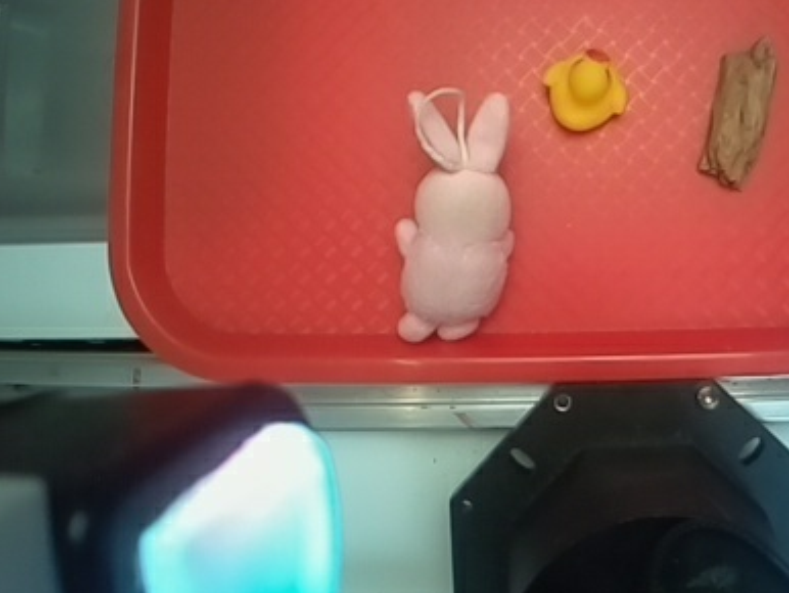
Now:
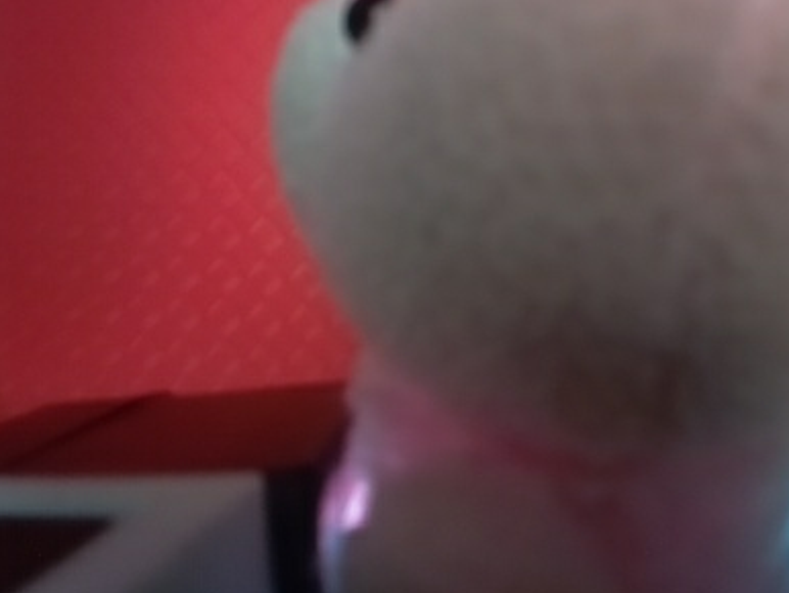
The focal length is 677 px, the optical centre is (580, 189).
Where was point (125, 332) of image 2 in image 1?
[263, 237]
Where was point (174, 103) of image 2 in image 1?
[292, 94]
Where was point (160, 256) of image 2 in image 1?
[285, 187]
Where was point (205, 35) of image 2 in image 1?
[310, 53]
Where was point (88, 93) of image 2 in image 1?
[238, 92]
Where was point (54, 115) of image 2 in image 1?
[215, 107]
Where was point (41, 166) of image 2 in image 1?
[207, 138]
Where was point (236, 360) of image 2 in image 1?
[334, 248]
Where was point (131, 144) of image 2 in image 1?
[266, 120]
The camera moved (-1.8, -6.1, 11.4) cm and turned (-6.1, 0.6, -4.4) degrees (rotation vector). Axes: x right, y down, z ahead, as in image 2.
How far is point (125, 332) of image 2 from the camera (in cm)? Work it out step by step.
In image 1: (263, 237)
Lens distortion: too large to triangulate
Depth ≈ 18.0 cm
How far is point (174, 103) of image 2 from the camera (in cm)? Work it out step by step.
In image 1: (292, 94)
Lens distortion: too large to triangulate
Depth ≈ 17.9 cm
